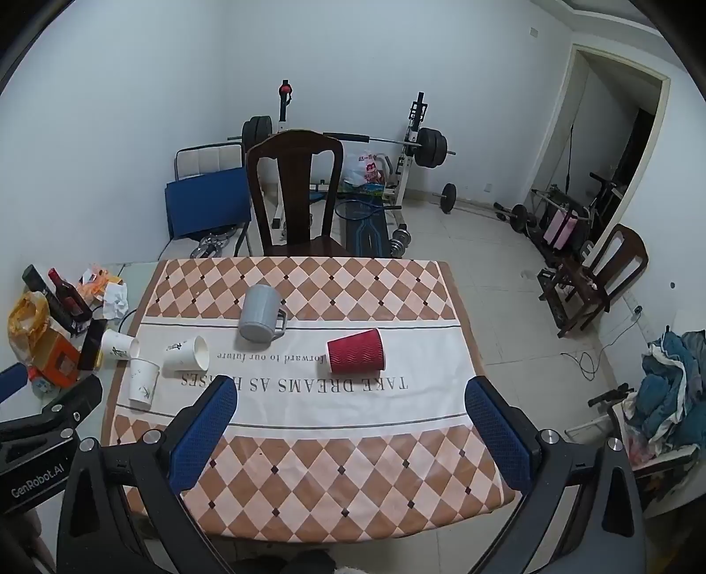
what is distance of the point at (383, 69) to the camera
approximately 1537 mm

Does the photo show a red ribbed paper cup? (Y/N)
Y

Could you estimate how far the point at (401, 242) is from the camera?
approximately 1898 mm

Locate a white paper cup with one point. Don't guess: give 'N/A' if it isn't shown.
(188, 353)

